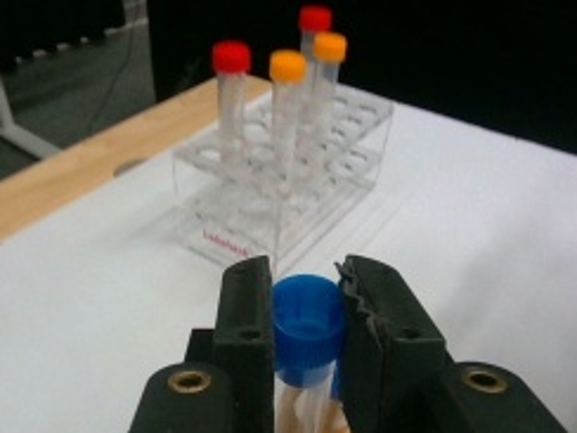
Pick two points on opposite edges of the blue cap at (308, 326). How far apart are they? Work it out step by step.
True size ≈ 2.0 cm
Endpoints: (307, 275), (311, 384)
Size in pixels = √((311 − 307)² + (384 − 275)²) = 109 px
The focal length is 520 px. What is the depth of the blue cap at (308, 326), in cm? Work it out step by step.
Depth = focal length × true size / size in pixels = 520 × 2.0 / 109 = 9.5 cm
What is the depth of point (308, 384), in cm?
9.6
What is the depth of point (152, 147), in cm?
50.3
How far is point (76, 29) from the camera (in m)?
2.285
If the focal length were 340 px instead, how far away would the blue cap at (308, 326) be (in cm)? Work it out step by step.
Depth = focal length × true size / size in pixels = 340 × 2.0 / 109 = 6.2 cm
